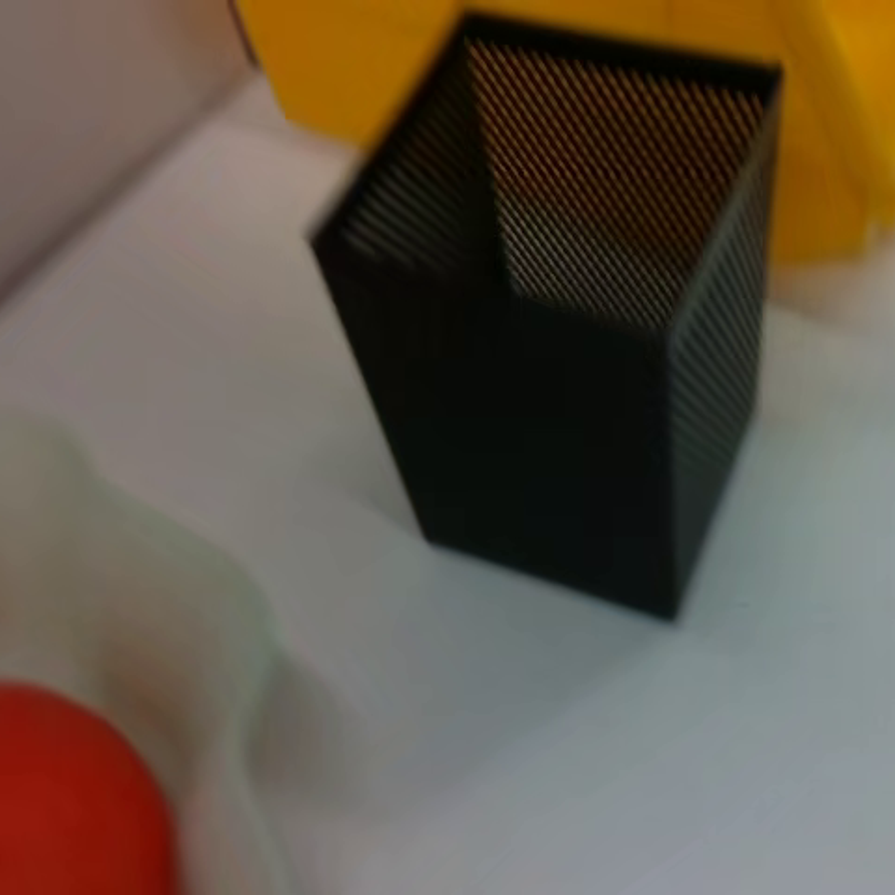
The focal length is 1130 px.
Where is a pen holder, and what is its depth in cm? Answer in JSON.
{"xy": [543, 250], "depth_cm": 29.2}
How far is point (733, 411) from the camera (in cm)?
27.5
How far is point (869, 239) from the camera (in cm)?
34.4
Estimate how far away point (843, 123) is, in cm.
26.8
